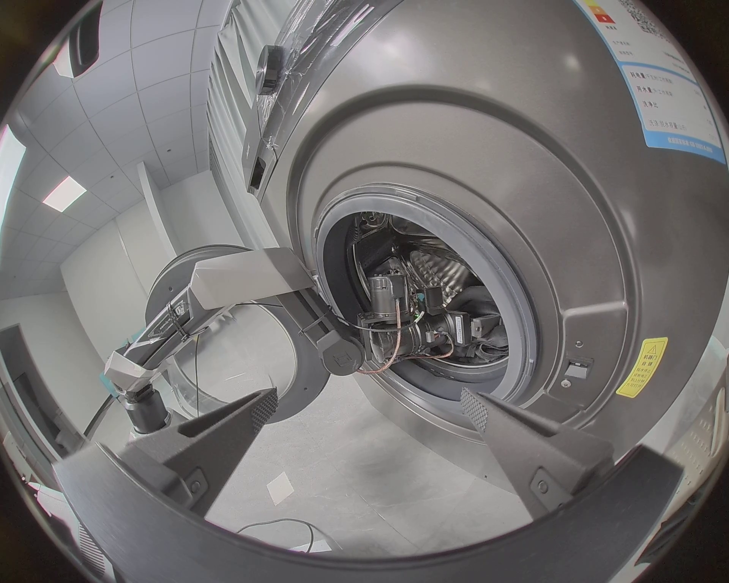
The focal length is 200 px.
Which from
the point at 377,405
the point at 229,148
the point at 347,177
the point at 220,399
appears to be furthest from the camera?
the point at 229,148

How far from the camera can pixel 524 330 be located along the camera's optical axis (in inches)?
4.63

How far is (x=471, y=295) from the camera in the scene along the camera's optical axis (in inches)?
14.25

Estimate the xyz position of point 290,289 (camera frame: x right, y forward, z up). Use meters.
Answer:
(-0.092, 0.233, 0.002)

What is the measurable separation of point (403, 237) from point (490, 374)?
16.86 inches

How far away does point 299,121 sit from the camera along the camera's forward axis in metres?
0.15

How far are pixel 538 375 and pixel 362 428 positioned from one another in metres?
0.64

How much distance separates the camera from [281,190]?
0.884 ft

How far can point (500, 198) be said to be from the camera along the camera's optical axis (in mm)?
93

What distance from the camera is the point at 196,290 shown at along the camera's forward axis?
20.3 cm

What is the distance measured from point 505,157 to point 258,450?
1028 mm

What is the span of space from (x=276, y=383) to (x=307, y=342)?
0.14 m

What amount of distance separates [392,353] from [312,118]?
0.29 m

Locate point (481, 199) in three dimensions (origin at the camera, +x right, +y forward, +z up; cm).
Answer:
(7.1, 10.3, 5.6)

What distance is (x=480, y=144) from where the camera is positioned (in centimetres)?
8.2

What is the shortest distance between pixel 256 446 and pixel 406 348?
849 mm

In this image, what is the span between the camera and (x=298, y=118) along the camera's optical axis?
15.2 centimetres

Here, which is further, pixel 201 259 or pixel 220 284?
pixel 201 259

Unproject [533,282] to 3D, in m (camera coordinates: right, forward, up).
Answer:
(0.107, 0.103, 0.005)

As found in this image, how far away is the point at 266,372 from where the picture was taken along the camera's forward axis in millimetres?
401

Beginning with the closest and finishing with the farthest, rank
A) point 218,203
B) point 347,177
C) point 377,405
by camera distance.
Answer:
point 347,177, point 377,405, point 218,203

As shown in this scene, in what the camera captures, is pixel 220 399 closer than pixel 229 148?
Yes
